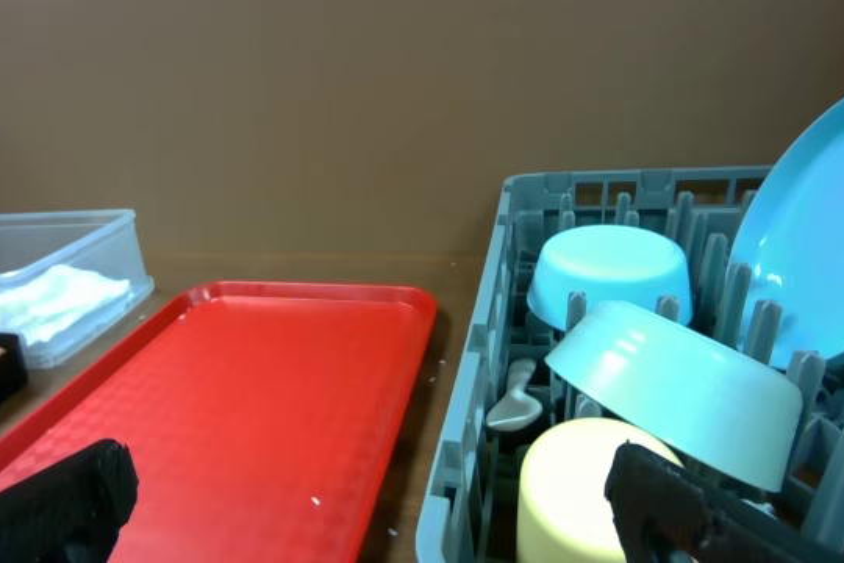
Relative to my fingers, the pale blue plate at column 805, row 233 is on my right.
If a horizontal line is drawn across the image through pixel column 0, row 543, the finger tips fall above it.
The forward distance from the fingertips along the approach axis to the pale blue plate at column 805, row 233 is 27.3 centimeters.
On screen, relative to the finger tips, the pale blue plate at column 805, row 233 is higher.
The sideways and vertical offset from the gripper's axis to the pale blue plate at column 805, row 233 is 31.3 centimeters right and 4.8 centimeters down.
